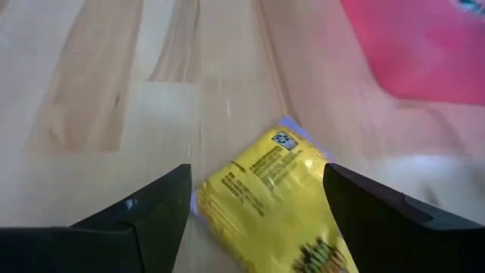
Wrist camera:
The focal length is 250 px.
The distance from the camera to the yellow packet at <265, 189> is 0.12 m.
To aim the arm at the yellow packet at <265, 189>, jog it 0.00 m to the right and 0.01 m down.
